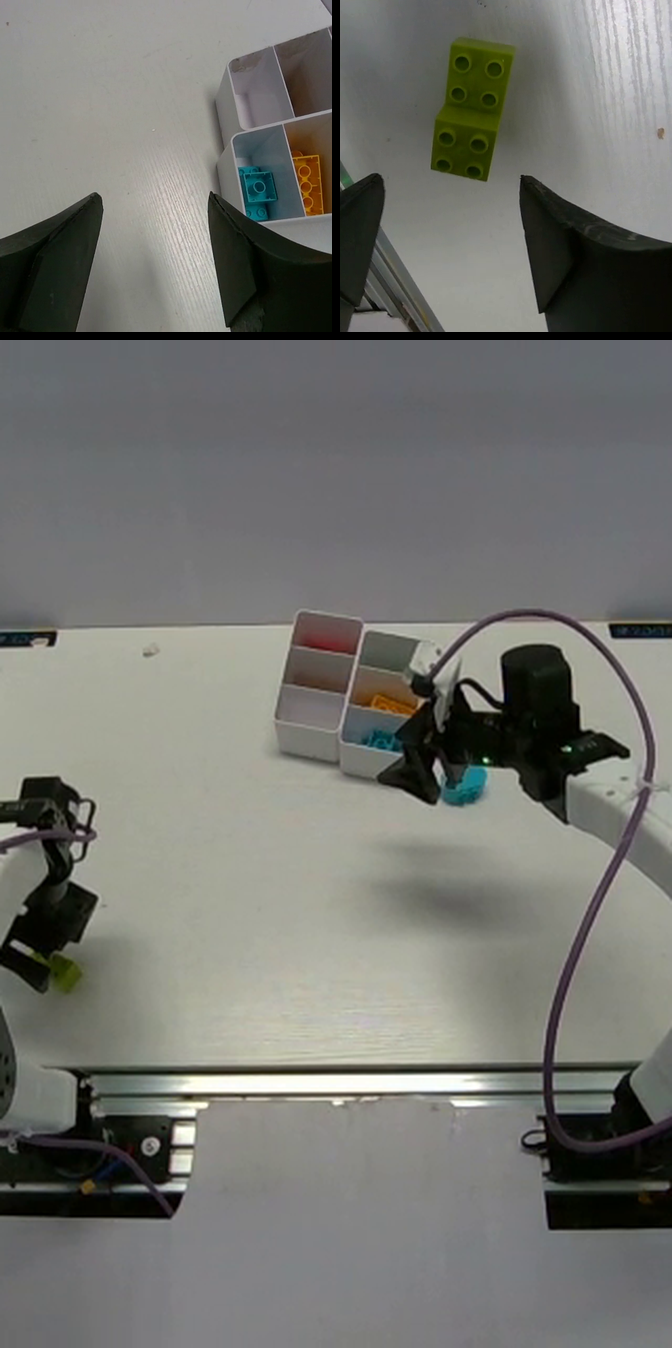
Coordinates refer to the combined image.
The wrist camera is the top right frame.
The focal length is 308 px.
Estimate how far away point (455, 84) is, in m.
0.156
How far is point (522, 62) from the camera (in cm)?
16.5
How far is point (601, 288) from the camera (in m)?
0.061
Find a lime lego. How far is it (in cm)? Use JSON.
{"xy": [471, 109], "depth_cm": 15.9}
